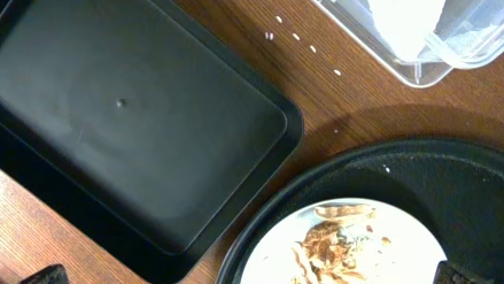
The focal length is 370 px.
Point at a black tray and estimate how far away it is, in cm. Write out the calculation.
Position in the image: (66, 69)
Endpoints: (30, 190), (173, 4)
Apparent size = sqrt((173 - 30)^2 + (190 - 4)^2) = 235 px
Actual size: about 19.5 cm
Distance = focal length * actual size / apparent size = 370 * 19.5 / 235 = 30.7 cm
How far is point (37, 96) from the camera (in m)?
0.33
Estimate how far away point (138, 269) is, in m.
0.31
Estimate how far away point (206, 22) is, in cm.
31.6
